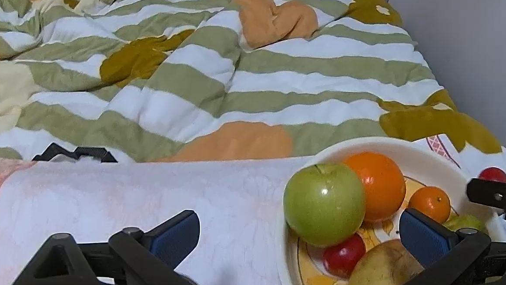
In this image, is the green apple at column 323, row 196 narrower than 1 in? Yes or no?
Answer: No.
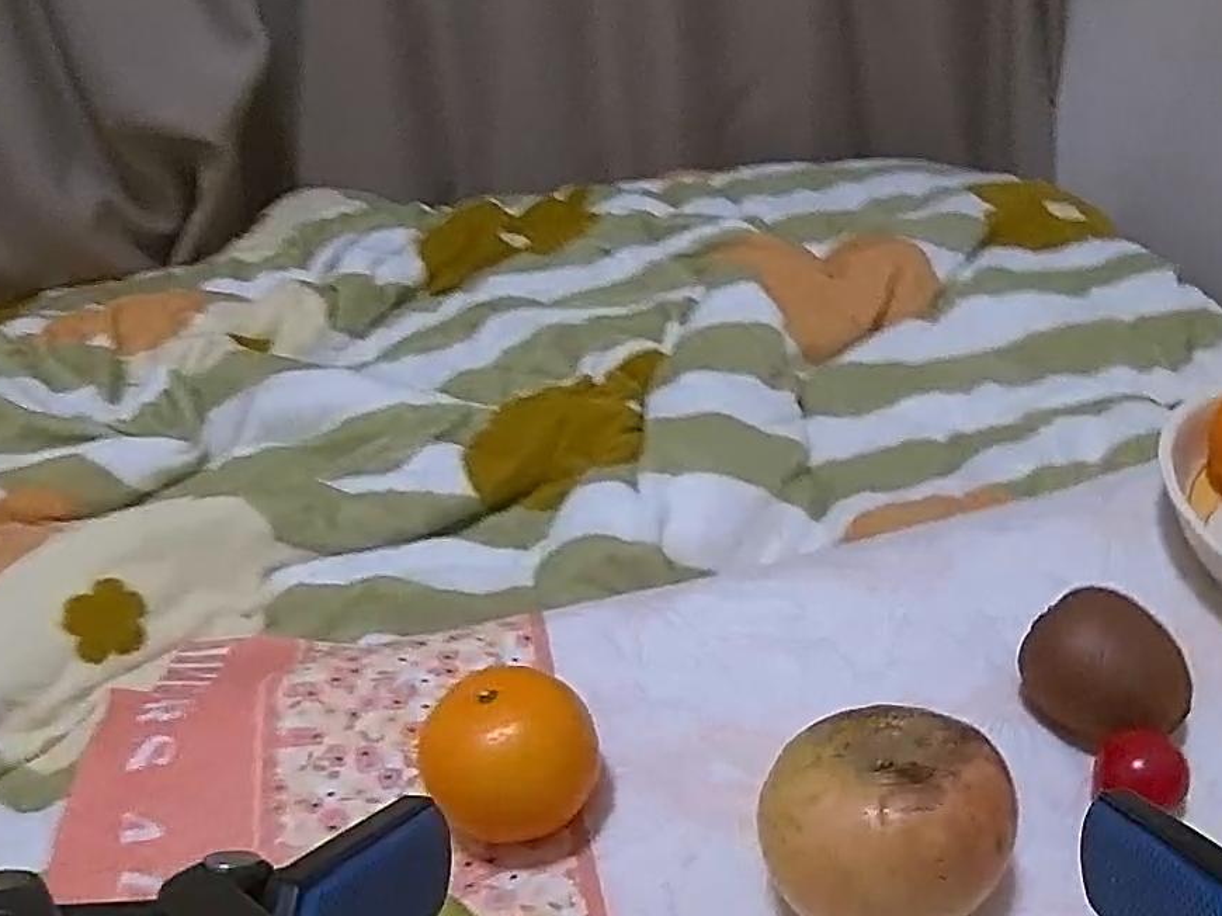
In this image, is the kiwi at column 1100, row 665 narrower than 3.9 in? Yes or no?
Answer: Yes.
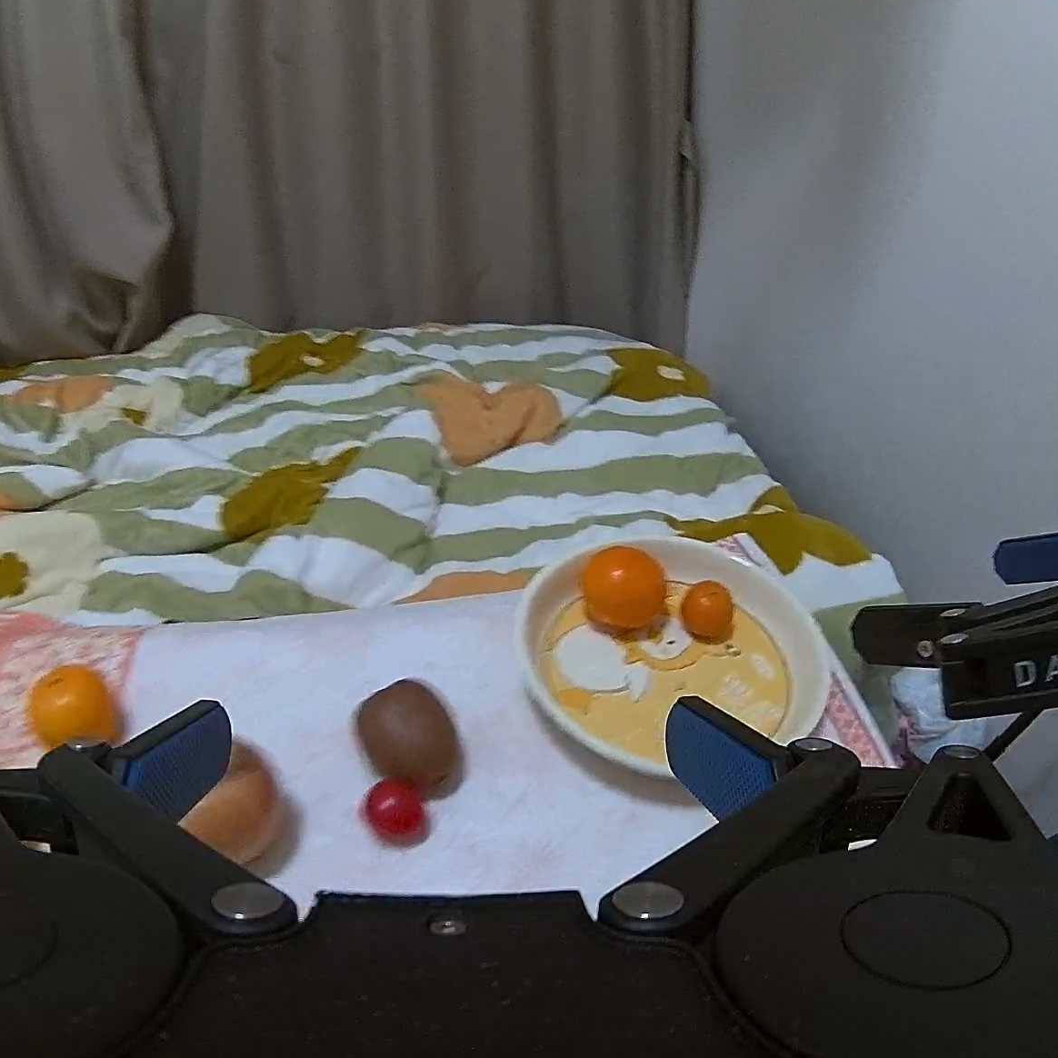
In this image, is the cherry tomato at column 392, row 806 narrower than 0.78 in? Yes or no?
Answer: No.
